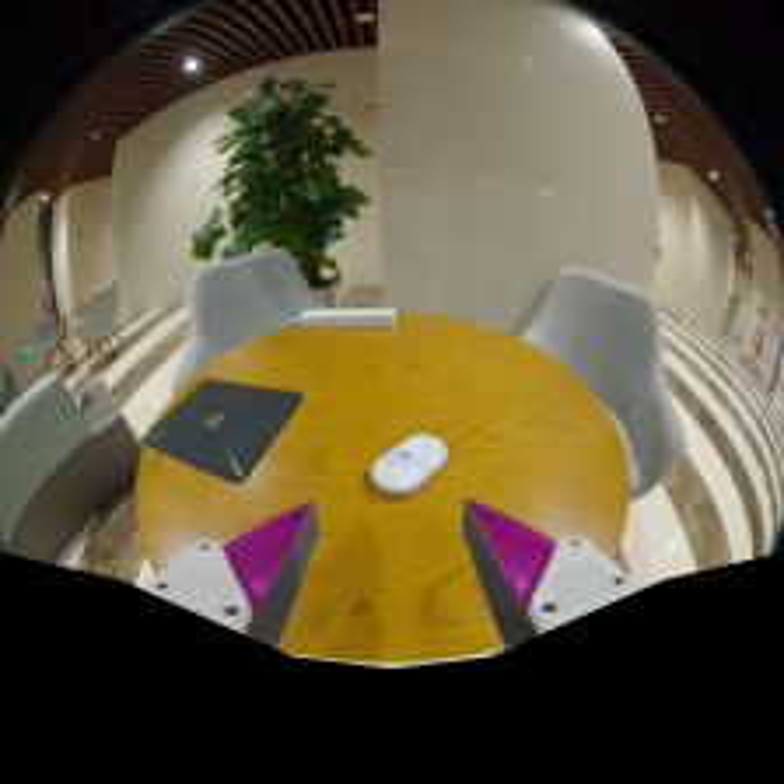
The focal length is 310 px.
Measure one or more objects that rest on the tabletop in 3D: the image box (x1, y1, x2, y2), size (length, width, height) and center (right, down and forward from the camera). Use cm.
- white computer mouse: [371, 434, 448, 494]; [9.8, 5.2, 2.4]; [2.3, 9.0, 36.0] cm

